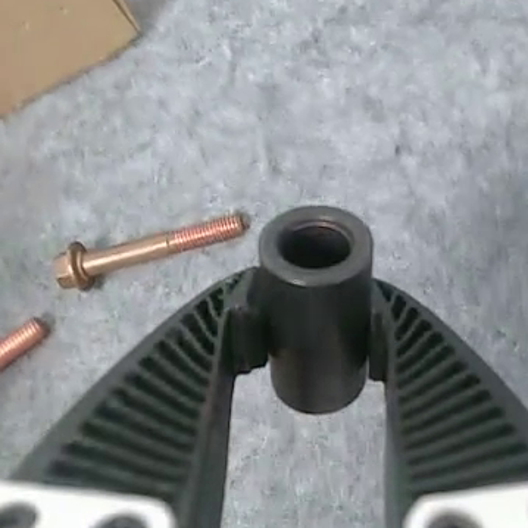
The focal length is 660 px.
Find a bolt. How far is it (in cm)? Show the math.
Location: (78, 268)
Edges: (55, 269), (230, 239)
Size in the image = √((230 - 55)² + (269 - 239)²) = 178 px
Physical size ≈ 6.8 cm
Distance from the camera = focal length · physical size / size in the image = 660 · 6.8 / 178 = 25.2 cm
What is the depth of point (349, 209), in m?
0.27
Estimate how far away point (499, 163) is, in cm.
26.5
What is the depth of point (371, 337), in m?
0.12
